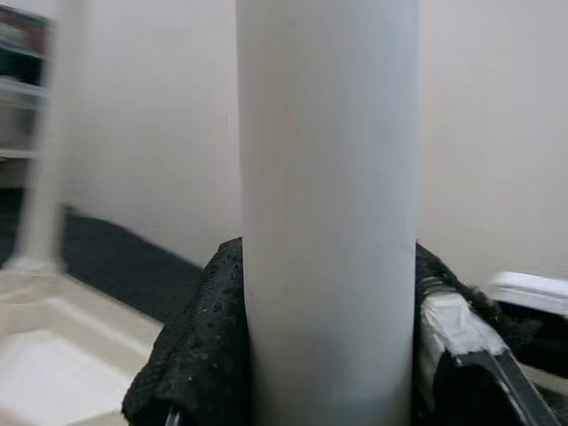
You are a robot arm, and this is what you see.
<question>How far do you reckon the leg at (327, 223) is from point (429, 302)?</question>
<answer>0.9 inches</answer>
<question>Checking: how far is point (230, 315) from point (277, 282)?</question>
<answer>0.4 inches</answer>
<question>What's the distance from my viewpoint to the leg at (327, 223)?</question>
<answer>2.2 inches</answer>
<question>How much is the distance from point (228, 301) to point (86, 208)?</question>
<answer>35.6 inches</answer>
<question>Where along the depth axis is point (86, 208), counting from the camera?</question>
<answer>33.3 inches</answer>
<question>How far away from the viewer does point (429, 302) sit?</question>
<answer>2.5 inches</answer>
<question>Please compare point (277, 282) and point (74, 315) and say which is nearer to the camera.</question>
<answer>point (277, 282)</answer>
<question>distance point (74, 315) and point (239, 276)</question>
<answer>18.2 inches</answer>
